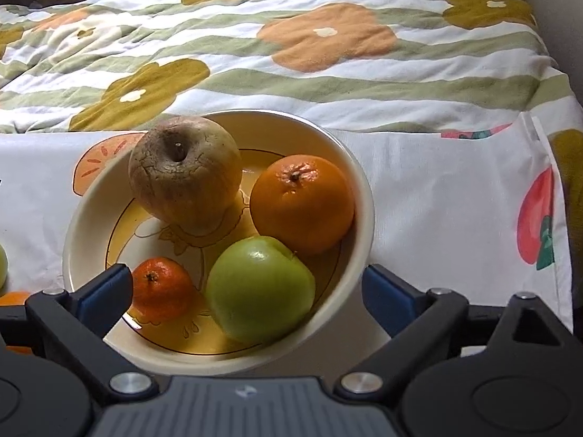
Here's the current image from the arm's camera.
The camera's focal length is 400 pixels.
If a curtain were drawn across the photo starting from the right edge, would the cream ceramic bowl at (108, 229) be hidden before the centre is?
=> no
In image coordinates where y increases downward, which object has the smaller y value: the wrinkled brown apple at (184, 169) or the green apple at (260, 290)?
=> the wrinkled brown apple
